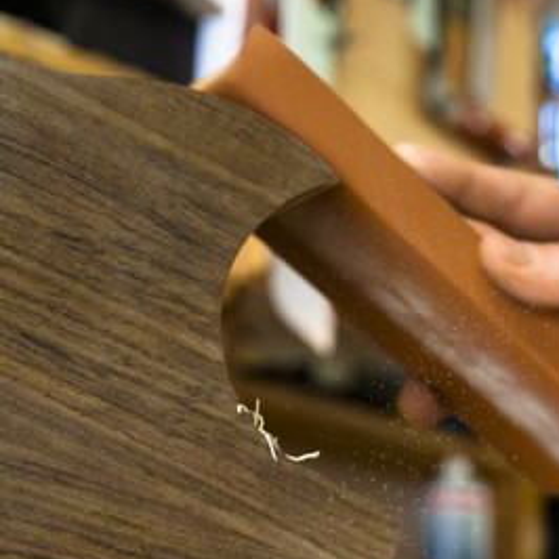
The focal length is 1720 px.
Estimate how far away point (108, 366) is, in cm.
38.5
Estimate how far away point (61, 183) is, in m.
0.387
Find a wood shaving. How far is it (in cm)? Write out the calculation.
Position in the image: (272, 438)
Edges: (238, 404), (301, 461)
Apparent span = √((301 − 238)² + (461 − 404)²) = 85 px
True span ≈ 2.0 cm
Depth = focal length × true span ÷ apparent span = 1720 × 2.0 ÷ 85 = 40.5 cm
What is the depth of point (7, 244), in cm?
37.8
